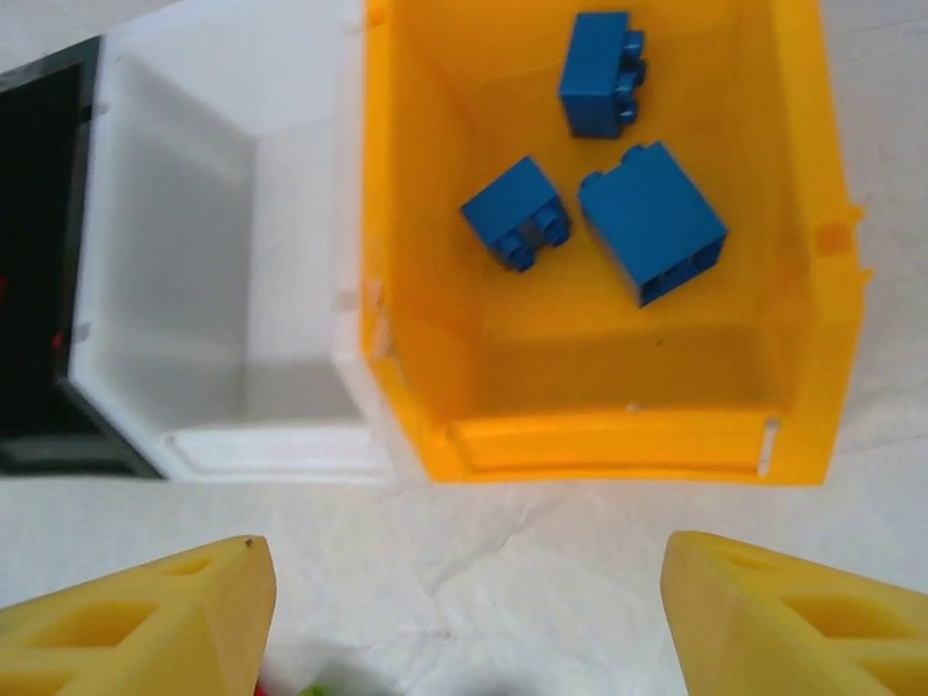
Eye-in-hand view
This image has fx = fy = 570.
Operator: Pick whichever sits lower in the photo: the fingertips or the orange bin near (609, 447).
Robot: the fingertips
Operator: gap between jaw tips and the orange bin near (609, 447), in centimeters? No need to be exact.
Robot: 9
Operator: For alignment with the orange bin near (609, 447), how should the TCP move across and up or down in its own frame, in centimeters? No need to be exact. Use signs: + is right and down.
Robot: (4, 3)
